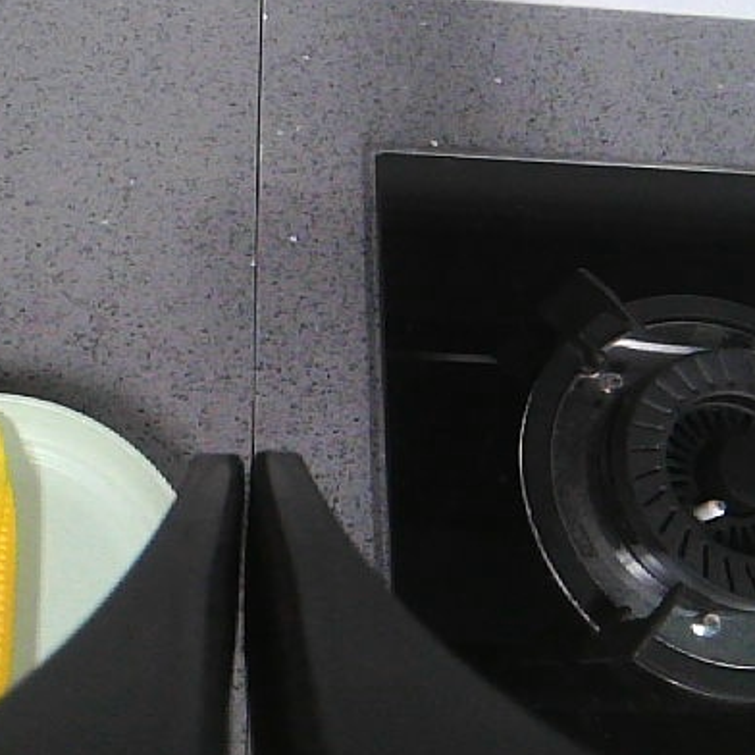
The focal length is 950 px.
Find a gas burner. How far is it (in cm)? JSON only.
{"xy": [694, 445], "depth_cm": 40.7}
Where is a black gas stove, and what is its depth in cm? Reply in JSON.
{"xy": [624, 349], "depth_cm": 43.3}
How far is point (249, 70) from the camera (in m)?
0.498
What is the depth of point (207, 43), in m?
0.502
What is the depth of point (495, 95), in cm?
50.7
